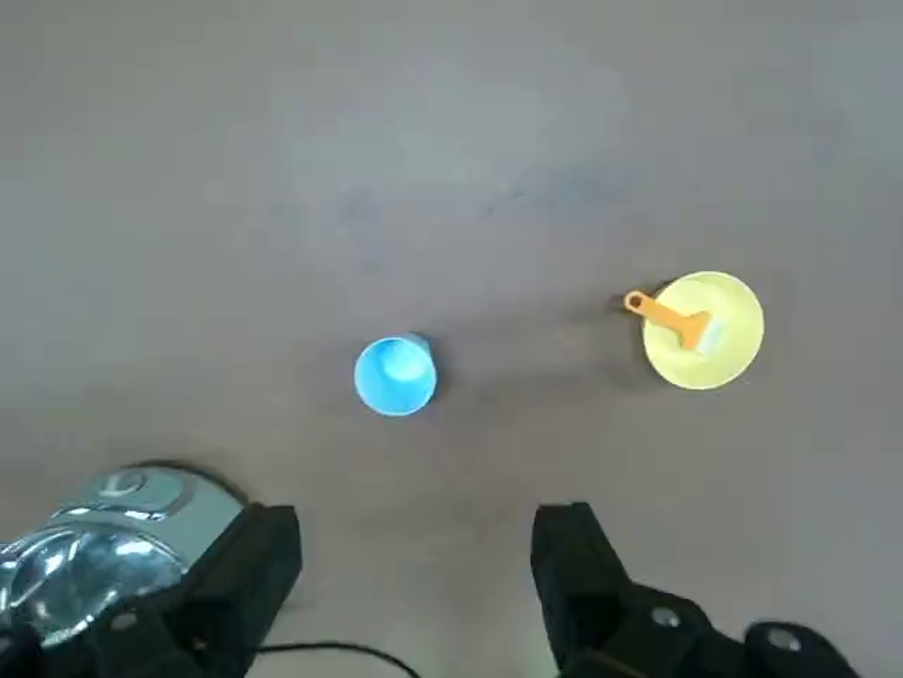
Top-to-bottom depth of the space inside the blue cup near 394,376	7.4 centimeters
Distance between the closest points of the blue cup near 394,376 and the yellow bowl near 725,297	21.8 centimeters
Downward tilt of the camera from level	79°
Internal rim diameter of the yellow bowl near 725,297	10.6 centimeters
